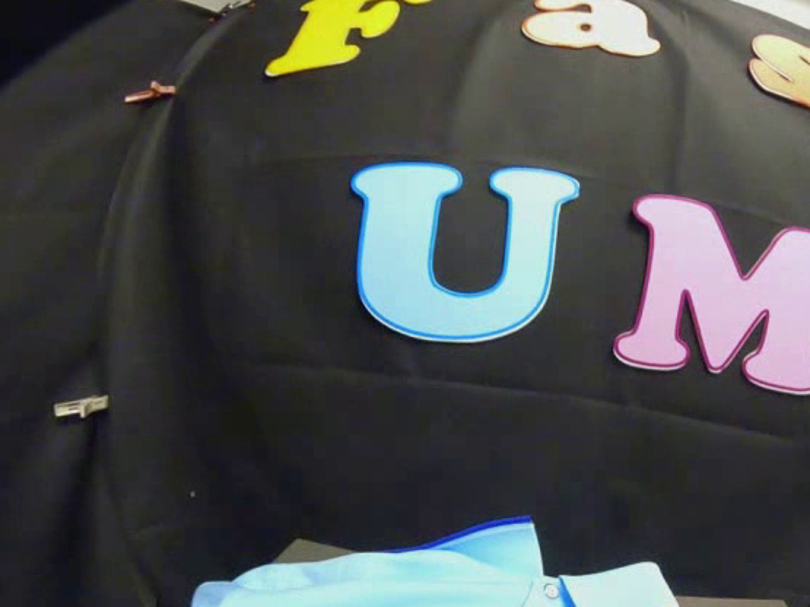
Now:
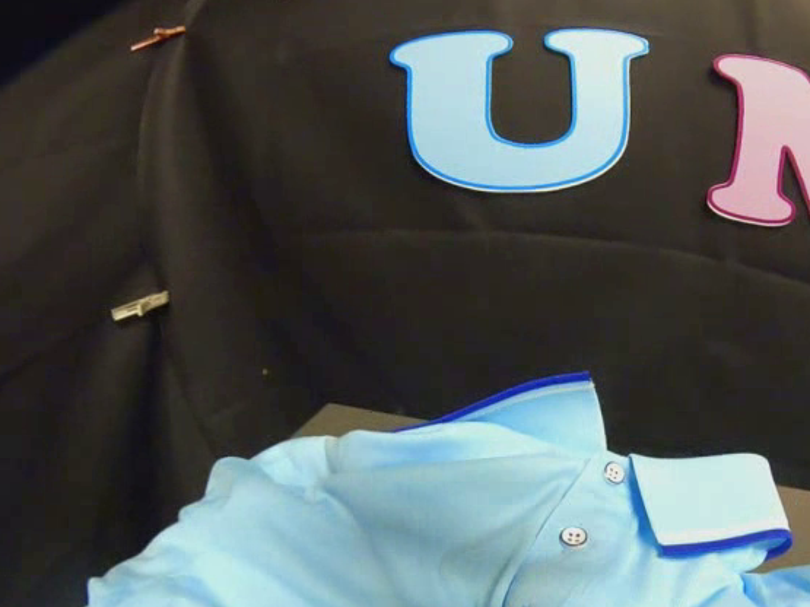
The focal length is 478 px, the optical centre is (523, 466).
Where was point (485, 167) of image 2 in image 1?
[422, 314]
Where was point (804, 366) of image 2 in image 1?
[699, 493]
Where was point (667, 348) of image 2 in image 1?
[574, 485]
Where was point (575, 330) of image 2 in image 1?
[496, 472]
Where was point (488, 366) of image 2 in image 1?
[409, 503]
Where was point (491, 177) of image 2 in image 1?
[426, 325]
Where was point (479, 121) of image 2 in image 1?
[422, 266]
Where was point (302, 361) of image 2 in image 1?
[232, 485]
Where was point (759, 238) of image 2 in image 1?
[658, 382]
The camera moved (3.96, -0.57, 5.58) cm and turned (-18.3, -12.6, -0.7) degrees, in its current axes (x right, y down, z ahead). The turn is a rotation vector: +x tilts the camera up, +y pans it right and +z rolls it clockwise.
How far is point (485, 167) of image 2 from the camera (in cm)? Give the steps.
Same point in image 1: (422, 314)
Lens distortion: too large to triangulate
Depth ≈ 50.5 cm
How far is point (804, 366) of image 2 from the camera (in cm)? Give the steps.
Same point in image 1: (699, 493)
Lens distortion: too large to triangulate
Depth ≈ 63.2 cm
